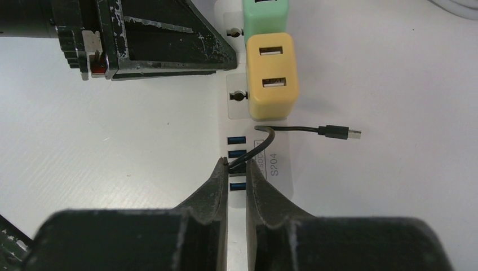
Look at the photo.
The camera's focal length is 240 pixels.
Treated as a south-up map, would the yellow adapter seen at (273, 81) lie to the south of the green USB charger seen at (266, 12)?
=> no
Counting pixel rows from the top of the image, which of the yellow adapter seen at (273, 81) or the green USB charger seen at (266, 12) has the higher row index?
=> the yellow adapter
